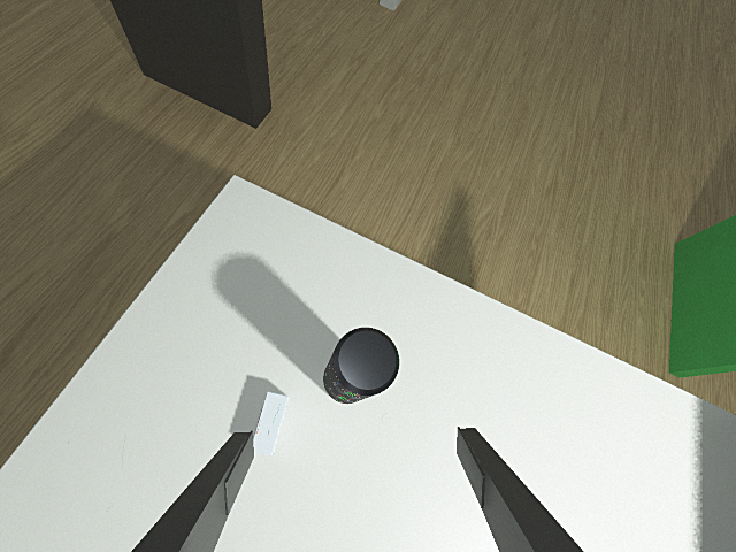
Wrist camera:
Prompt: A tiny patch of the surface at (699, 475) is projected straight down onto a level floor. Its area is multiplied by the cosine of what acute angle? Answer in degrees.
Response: 0

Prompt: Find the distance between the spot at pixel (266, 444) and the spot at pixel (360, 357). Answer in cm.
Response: 14

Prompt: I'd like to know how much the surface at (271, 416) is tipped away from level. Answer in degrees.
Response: 0

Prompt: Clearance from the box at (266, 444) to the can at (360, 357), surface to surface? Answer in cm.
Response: 4

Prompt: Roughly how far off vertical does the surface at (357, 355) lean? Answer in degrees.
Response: 90

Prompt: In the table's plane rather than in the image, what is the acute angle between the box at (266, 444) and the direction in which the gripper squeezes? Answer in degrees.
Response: 78

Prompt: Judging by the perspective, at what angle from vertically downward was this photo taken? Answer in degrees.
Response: 25

